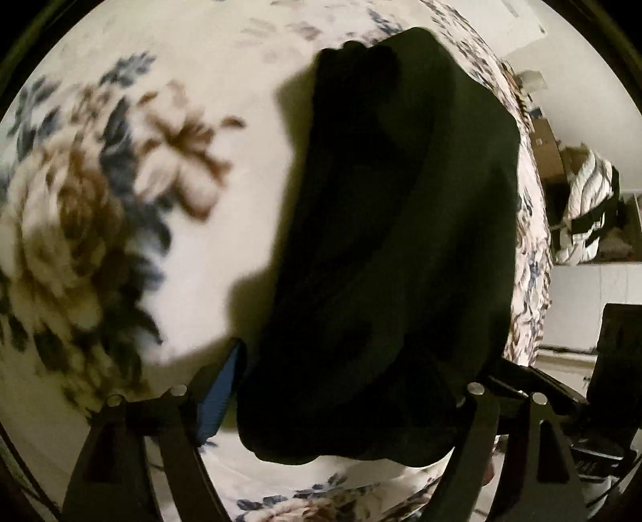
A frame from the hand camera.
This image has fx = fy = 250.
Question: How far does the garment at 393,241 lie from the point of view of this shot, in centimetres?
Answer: ~11.1 centimetres

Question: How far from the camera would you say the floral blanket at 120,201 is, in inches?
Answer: ~3.3 inches

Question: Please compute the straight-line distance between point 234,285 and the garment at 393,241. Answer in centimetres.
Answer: ~7.7 centimetres

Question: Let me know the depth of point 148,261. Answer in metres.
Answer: ~0.091 metres

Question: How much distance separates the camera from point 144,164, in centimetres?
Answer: ~8.8 centimetres

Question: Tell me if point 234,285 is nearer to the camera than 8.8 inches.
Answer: yes

